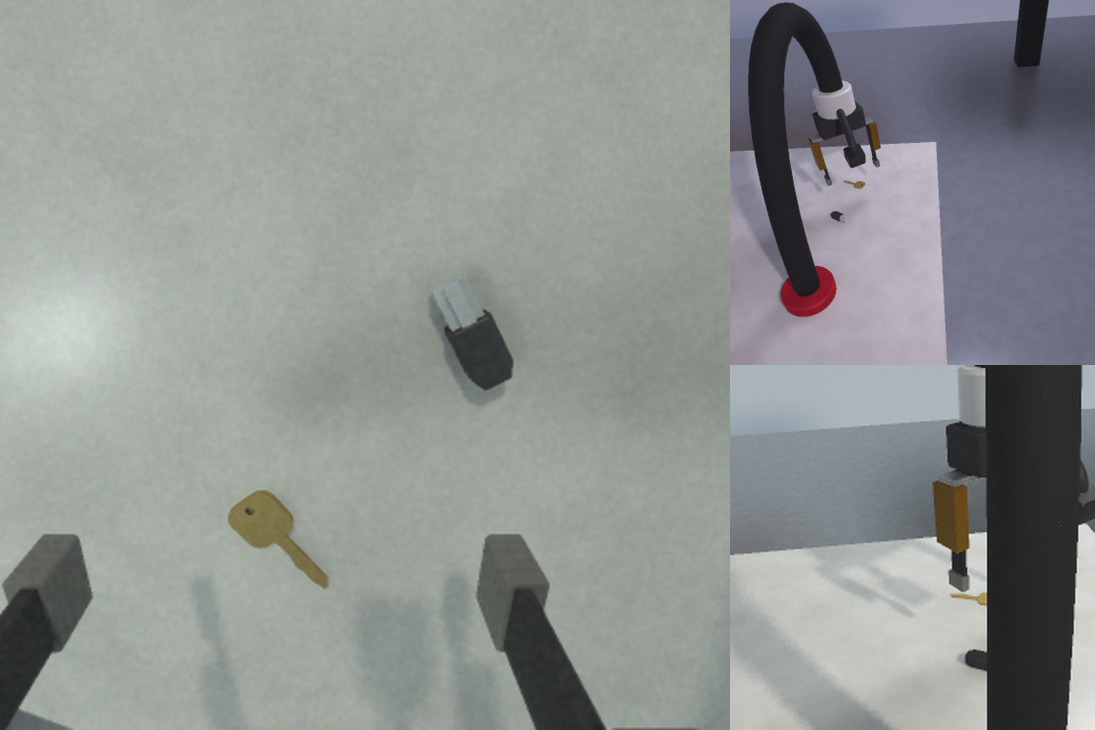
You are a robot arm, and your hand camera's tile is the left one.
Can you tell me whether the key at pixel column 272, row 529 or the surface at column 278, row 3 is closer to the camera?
The surface at column 278, row 3.
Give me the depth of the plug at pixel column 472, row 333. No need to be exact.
15 centimeters.
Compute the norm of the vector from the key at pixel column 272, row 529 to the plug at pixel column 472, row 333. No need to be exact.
11 centimeters.
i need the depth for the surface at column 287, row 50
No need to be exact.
13 centimeters.
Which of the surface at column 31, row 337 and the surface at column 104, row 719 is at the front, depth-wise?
The surface at column 31, row 337.
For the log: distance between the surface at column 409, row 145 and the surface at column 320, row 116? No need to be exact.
3 centimeters.
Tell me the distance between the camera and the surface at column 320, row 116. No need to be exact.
14 centimeters.
